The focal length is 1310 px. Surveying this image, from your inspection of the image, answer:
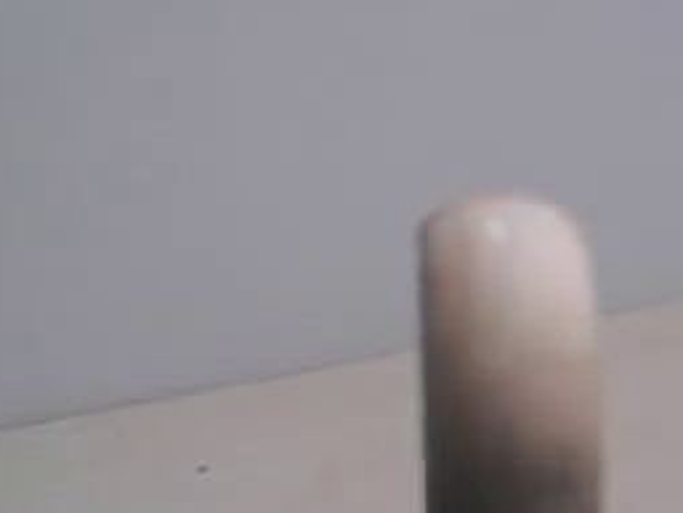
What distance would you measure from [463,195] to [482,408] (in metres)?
0.448

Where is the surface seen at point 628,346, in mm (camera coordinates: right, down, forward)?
(114, 36, 510)

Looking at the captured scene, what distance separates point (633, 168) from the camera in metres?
0.513

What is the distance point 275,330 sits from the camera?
55.5 cm

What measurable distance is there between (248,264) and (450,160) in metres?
0.094

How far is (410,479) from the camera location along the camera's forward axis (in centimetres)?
46.2

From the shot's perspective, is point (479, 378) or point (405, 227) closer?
point (479, 378)

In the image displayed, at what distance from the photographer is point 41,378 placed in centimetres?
57.0

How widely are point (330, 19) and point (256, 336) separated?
0.141 meters

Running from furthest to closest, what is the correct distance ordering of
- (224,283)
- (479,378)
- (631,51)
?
(224,283)
(631,51)
(479,378)

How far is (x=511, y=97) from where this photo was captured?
503 mm

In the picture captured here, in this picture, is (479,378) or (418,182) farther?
(418,182)

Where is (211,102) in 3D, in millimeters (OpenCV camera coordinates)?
(-50, -59, 512)

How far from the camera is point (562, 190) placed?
0.519 m

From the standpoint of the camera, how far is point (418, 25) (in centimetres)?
49.3

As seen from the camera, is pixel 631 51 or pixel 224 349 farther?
pixel 224 349

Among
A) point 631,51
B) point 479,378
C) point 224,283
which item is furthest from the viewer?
point 224,283

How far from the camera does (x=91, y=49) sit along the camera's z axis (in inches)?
19.92

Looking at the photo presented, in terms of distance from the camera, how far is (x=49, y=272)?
0.548 meters

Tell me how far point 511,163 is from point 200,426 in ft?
0.533

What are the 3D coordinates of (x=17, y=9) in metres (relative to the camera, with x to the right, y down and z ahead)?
(-0.118, -0.091, 0.501)

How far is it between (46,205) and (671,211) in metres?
0.250

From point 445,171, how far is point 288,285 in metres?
0.082
